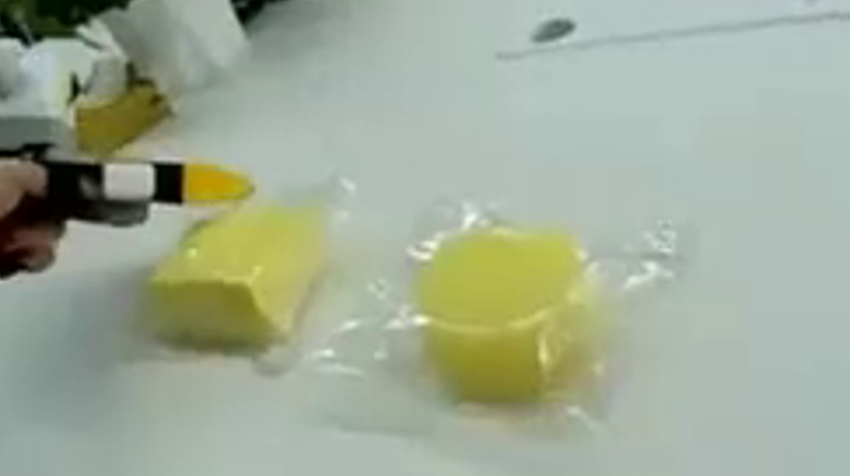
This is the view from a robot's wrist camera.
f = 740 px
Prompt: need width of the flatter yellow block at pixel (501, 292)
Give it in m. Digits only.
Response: 0.071

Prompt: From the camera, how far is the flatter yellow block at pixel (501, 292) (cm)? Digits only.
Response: 29.6

